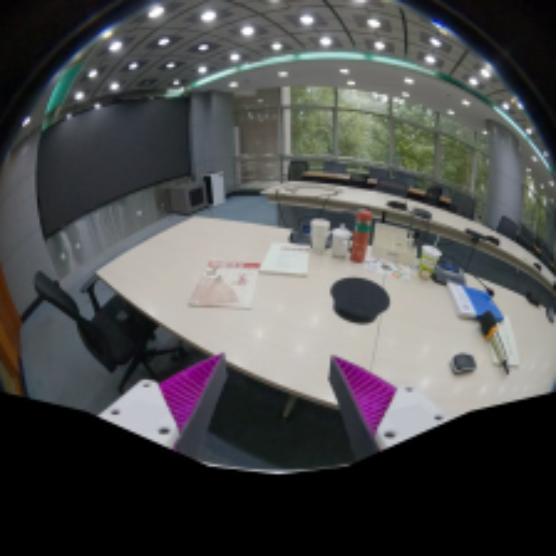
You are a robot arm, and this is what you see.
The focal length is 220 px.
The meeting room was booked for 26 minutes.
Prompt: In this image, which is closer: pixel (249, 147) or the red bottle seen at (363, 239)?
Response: red bottle seen at (363, 239)

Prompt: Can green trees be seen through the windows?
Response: Yes, they can.

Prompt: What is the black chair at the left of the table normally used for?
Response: It is used for sitting on.

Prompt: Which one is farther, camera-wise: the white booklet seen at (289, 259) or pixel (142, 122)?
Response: pixel (142, 122)

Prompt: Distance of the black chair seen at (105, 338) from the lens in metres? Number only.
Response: 0.72

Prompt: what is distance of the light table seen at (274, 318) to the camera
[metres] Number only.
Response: 0.62

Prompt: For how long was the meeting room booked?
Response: It was booked for 26 minutes.

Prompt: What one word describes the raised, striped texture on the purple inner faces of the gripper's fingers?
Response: Ridged

